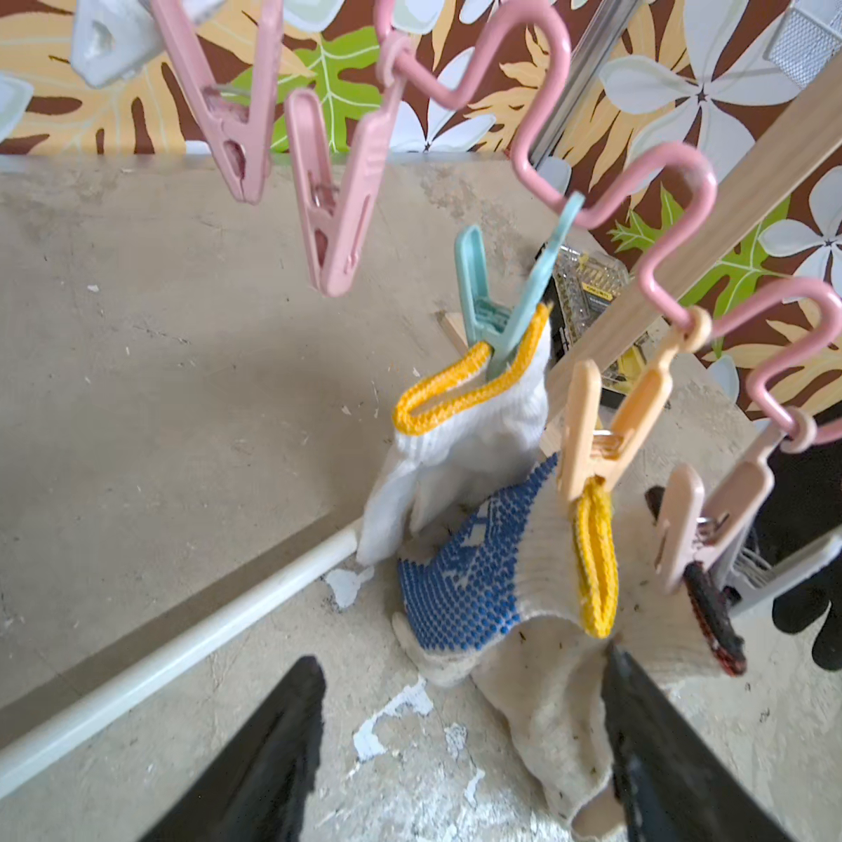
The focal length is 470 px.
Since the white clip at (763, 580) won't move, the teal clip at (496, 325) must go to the right in the image to meet it.
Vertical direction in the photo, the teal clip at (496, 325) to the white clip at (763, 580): down.
